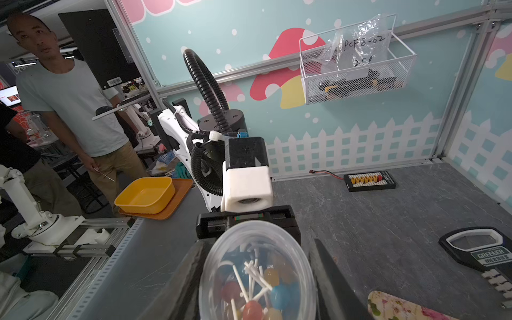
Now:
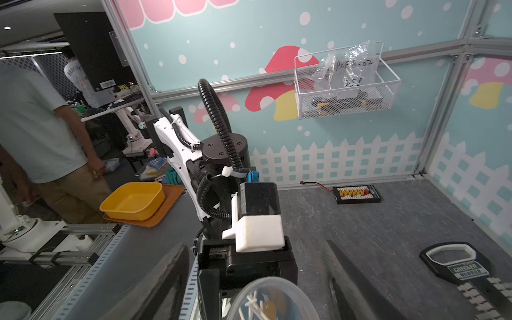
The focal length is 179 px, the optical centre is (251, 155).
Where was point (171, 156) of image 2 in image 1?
moved
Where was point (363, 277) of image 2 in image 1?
on the gripper
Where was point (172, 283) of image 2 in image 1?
on the gripper
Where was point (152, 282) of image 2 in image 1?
on the gripper
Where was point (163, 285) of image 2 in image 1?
on the gripper
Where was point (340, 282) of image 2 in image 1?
on the gripper
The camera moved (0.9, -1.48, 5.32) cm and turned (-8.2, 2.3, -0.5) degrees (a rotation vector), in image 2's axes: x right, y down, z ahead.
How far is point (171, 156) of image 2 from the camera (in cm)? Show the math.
In image 1: it moved, so can't triangulate
Depth ≈ 41.9 cm
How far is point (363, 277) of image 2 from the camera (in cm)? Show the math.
In image 1: it moves with the camera, so can't triangulate
Depth ≈ 7.0 cm
